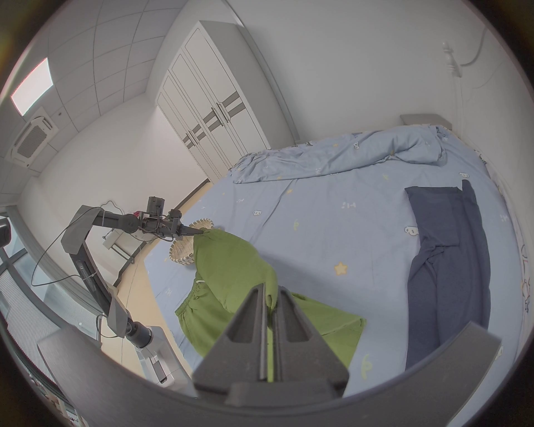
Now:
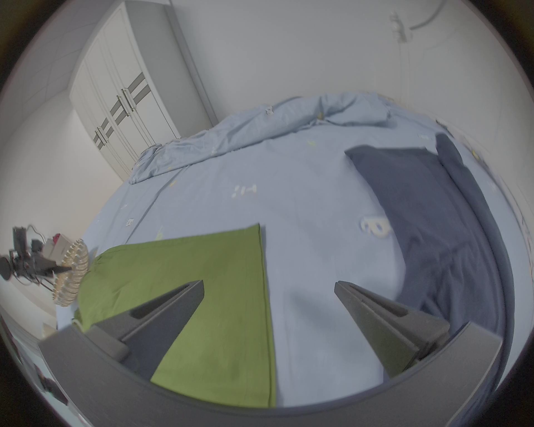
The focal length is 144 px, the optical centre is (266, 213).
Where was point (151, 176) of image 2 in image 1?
[259, 180]
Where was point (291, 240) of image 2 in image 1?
[374, 231]
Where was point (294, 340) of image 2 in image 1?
[375, 267]
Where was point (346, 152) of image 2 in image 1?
[405, 188]
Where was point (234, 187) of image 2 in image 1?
[341, 202]
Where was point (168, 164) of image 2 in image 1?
[276, 174]
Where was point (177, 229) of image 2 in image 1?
[310, 221]
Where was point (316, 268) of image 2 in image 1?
[384, 243]
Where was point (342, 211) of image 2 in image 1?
[397, 222]
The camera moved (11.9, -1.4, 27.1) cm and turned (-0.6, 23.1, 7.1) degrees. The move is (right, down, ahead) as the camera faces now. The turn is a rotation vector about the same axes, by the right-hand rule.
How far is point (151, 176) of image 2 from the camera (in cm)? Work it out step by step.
Match in image 1: (259, 180)
Lens distortion: too large to triangulate
Depth ≈ 57.5 cm
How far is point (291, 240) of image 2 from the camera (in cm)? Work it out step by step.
Match in image 1: (374, 231)
Lens distortion: too large to triangulate
Depth ≈ 17.4 cm
